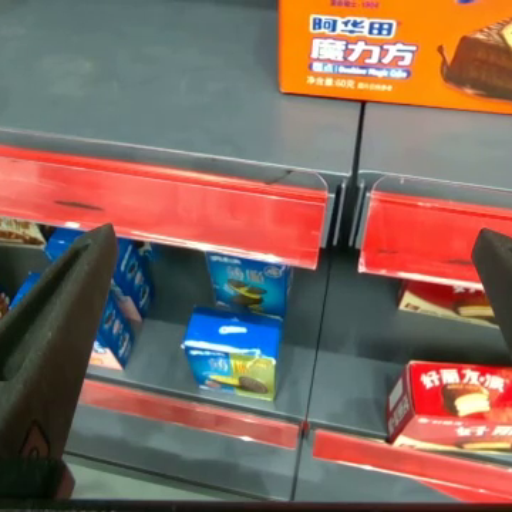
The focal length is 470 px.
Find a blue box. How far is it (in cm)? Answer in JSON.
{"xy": [232, 349], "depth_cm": 47.6}
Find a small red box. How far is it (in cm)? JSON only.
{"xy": [460, 406], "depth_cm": 45.1}
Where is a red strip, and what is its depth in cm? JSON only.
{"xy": [97, 185], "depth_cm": 23.9}
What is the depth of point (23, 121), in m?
0.24
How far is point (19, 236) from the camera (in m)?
0.67
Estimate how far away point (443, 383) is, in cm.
46.3
